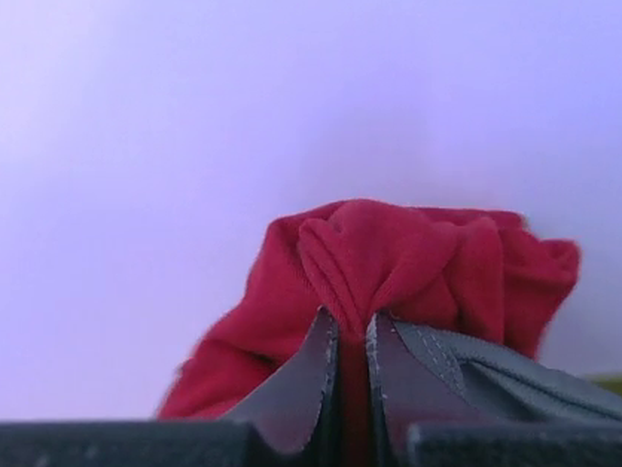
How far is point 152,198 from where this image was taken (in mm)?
347

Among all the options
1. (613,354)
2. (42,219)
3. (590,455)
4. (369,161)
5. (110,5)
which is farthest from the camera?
(613,354)

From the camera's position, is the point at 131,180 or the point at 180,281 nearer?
the point at 131,180

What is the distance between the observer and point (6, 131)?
322mm

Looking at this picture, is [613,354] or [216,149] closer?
[216,149]

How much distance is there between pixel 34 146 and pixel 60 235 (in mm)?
65

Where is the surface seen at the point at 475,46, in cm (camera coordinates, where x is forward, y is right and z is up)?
(27.4, 7.9, 9.0)

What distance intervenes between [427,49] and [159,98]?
0.451 feet

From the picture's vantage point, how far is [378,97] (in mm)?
295

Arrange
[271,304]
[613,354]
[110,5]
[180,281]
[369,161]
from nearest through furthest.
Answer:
1. [271,304]
2. [110,5]
3. [369,161]
4. [180,281]
5. [613,354]

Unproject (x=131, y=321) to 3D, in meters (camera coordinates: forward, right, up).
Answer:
(0.423, -0.127, -0.064)

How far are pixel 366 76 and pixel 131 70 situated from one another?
4.58 inches

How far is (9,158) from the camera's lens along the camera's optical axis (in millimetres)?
333

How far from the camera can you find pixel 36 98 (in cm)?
30.8

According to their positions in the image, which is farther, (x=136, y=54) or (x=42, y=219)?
(x=42, y=219)

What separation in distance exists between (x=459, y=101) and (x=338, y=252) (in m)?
0.183

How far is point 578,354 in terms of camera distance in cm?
43.0

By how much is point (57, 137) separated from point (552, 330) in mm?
351

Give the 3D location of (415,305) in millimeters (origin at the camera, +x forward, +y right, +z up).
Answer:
(144, 27, -18)

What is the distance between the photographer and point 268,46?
28.1 centimetres

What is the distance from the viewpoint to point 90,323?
424 mm

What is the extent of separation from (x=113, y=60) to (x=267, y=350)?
0.659 ft

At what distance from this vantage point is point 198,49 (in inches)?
11.21
